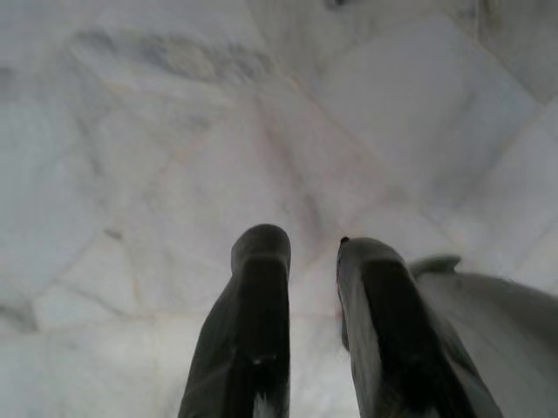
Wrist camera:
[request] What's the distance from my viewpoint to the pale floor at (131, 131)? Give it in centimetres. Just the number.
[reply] 67.9
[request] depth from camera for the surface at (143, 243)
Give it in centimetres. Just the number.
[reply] 67.5
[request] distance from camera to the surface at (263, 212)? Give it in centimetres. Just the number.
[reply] 66.2
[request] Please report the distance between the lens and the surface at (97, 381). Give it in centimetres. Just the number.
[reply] 67.3
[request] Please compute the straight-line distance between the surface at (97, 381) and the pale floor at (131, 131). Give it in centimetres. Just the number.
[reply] 47.6
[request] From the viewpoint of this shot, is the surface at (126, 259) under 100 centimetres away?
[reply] yep
